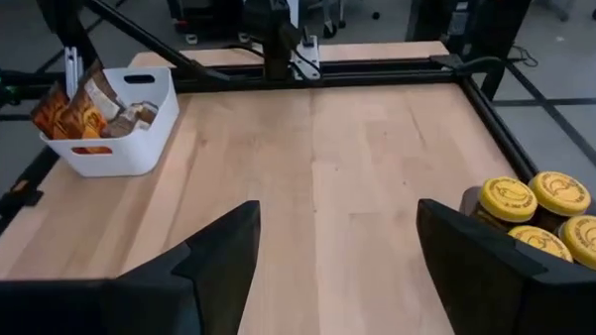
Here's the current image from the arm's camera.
**Question:** Which direction in the camera image, left or right, would you advise sending the gripper so it ends up farther from the yellow-lidded jar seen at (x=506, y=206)?
**Answer:** Left

**Question:** If a hook dragged the yellow-lidded jar horizontally until it reached the nearer side edge of the picture, would it move right or left?
**Answer:** Right

